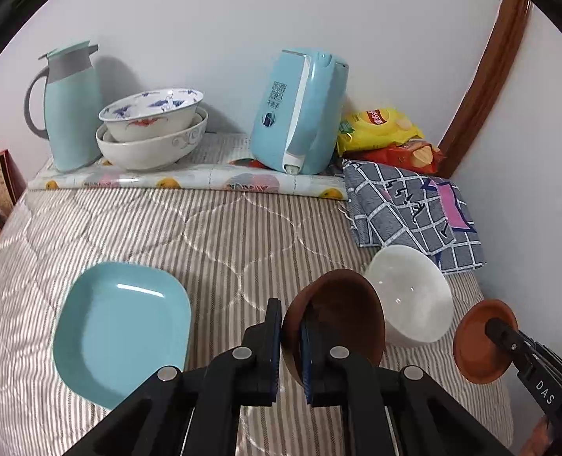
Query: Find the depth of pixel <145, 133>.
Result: Close to 0.279 meters.
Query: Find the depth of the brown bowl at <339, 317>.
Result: Close to 0.126 meters.
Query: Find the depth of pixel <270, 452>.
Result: Close to 0.147 meters.
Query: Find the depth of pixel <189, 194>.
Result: Close to 0.334 meters.
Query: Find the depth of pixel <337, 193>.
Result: Close to 0.365 meters.
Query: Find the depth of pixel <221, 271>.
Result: Close to 0.266 meters.
